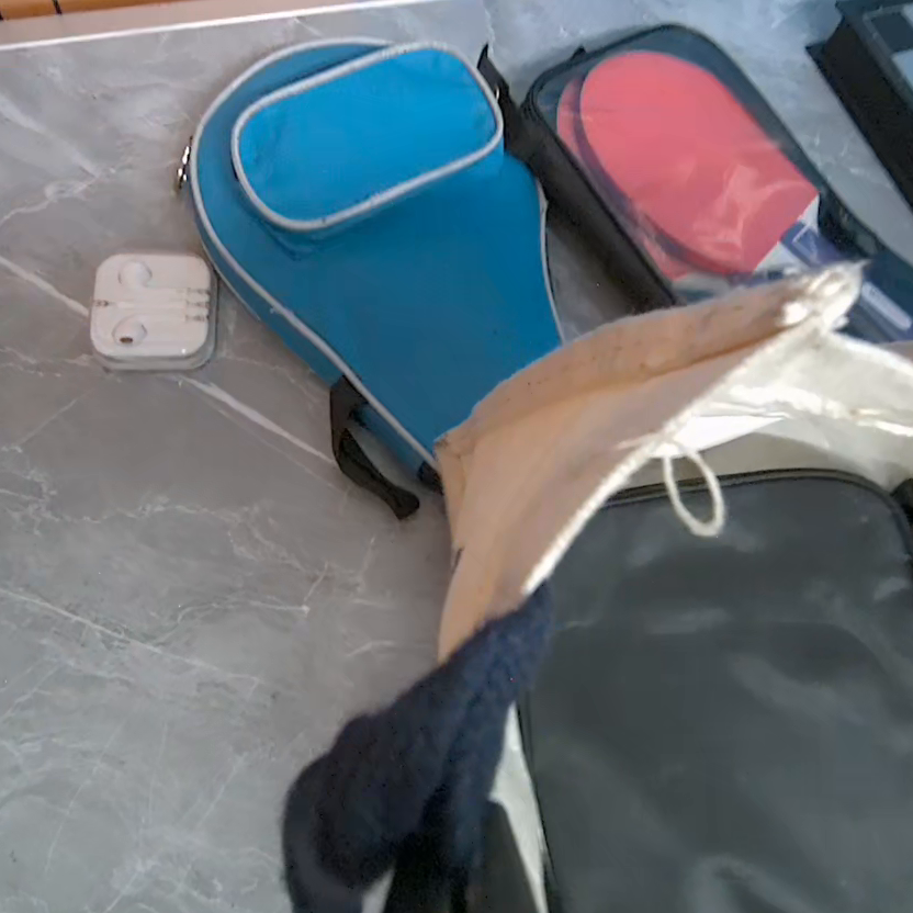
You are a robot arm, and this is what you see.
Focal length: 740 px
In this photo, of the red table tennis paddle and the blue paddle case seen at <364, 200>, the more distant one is the red table tennis paddle.
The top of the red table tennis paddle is 3.5 centimeters above the table.
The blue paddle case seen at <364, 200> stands 5.8 centimeters high.
